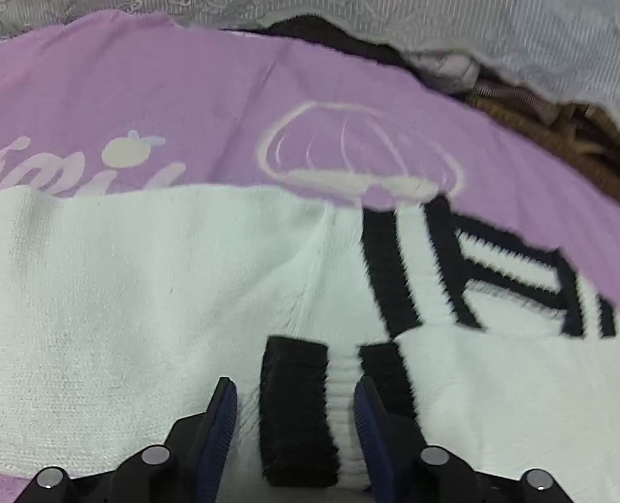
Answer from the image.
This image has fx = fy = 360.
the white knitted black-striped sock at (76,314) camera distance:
12.4 centimetres.
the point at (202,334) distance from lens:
13.8 centimetres.
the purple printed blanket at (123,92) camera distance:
25.0 centimetres.
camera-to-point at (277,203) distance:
19.3 centimetres.
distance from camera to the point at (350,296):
17.4 centimetres.
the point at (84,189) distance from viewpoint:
17.2 centimetres.
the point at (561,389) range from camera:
15.4 centimetres.
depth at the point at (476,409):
13.6 centimetres.
